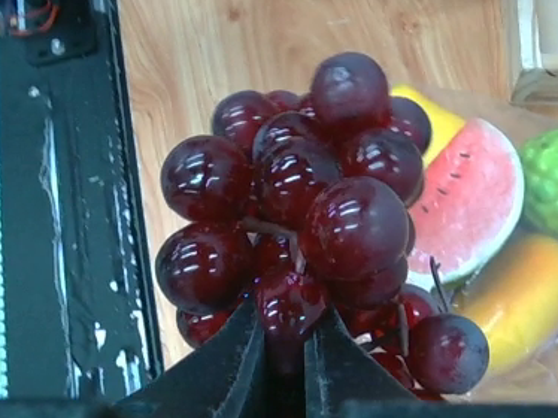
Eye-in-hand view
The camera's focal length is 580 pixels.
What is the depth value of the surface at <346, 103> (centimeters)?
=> The camera is 13.7 centimeters from the surface at <346, 103>.
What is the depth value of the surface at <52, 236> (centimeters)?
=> The camera is 51.9 centimeters from the surface at <52, 236>.
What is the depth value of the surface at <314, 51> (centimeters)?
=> The camera is 55.3 centimeters from the surface at <314, 51>.
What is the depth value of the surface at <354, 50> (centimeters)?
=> The camera is 54.6 centimeters from the surface at <354, 50>.
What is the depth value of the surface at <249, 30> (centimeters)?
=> The camera is 57.5 centimeters from the surface at <249, 30>.
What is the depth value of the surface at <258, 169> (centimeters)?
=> The camera is 13.0 centimeters from the surface at <258, 169>.
